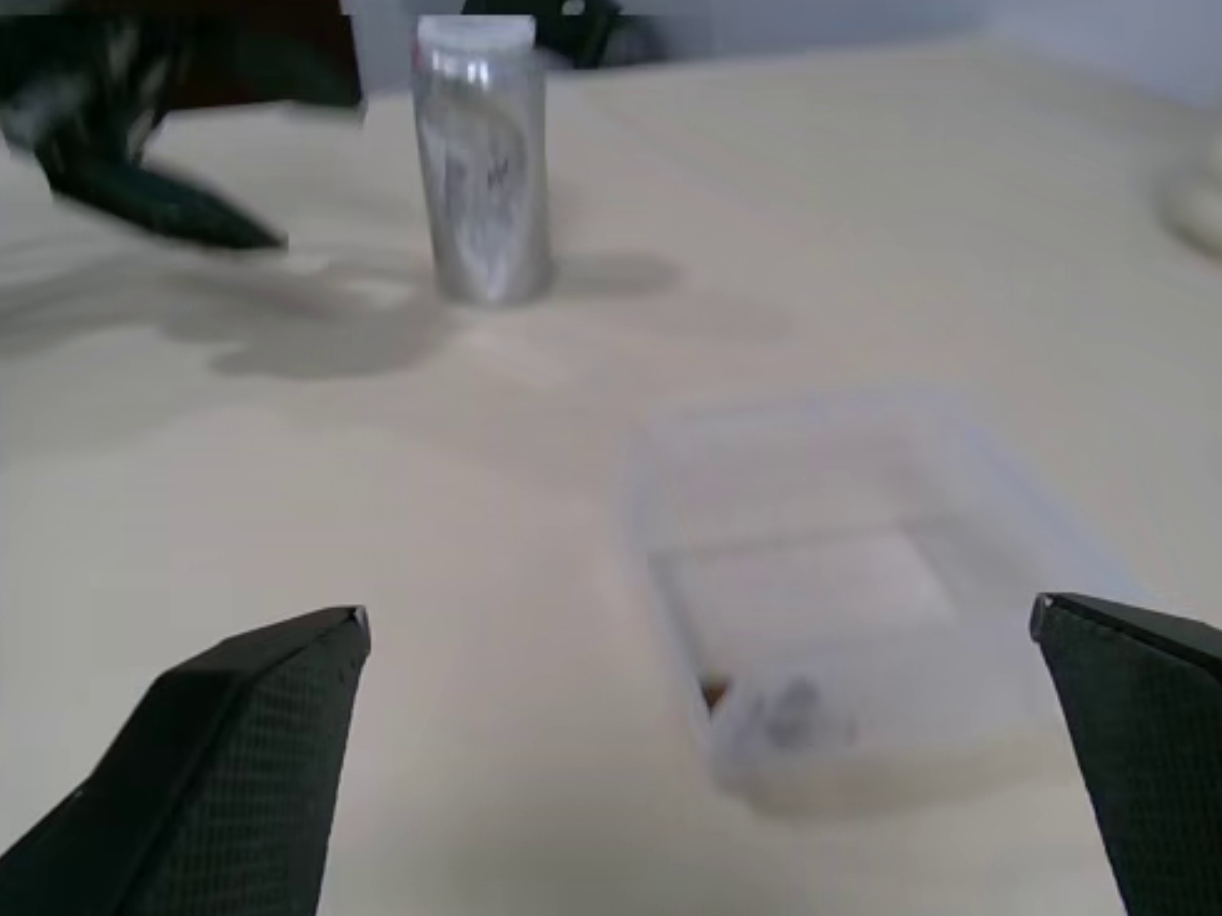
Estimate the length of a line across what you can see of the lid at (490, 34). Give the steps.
Real size ≈ 4.3 cm
Edges: (419, 34), (533, 34)
Apparent size = 533 − 419 = 114 px
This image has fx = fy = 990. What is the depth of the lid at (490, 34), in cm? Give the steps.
Depth = focal length × real size ÷ apparent size = 990 × 4.3 ÷ 114 = 37.3 cm
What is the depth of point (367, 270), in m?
0.45
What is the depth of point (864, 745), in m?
0.23
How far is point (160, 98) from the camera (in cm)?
34.5
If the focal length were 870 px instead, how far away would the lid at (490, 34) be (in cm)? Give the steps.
Depth = focal length × real size ÷ apparent size = 870 × 4.3 ÷ 114 = 32.8 cm
